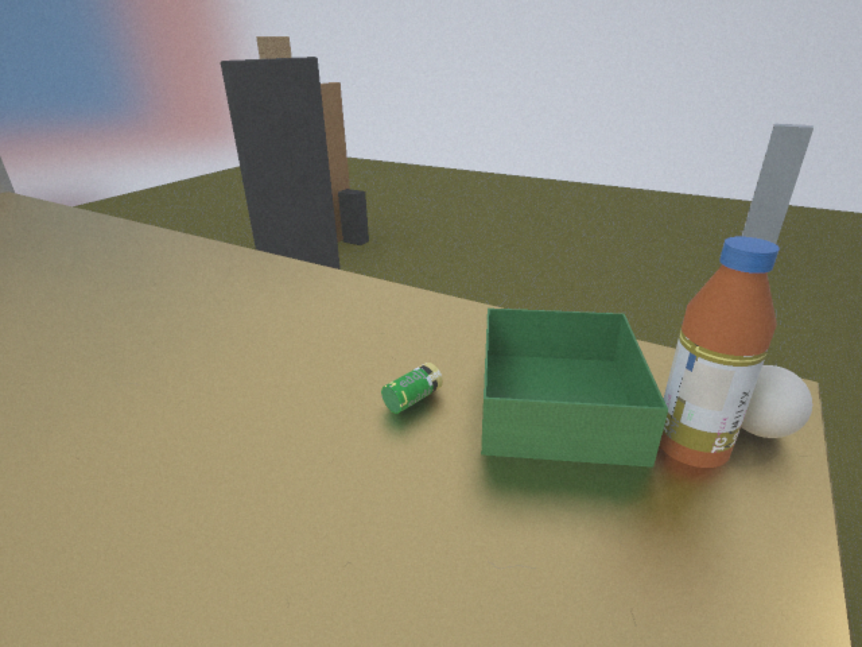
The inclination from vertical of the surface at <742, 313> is 23 degrees.
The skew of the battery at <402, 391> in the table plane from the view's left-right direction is 45 degrees.
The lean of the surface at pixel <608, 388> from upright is 90 degrees.
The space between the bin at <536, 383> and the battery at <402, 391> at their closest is 3.7 cm.
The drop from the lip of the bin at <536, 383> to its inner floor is 5.1 cm.
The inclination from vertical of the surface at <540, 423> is 0 degrees.
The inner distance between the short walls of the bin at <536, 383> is 13.9 cm.
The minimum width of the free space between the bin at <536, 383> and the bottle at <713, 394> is 0.9 cm.
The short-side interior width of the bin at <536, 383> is 12.3 cm.
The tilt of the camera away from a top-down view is 61 degrees.
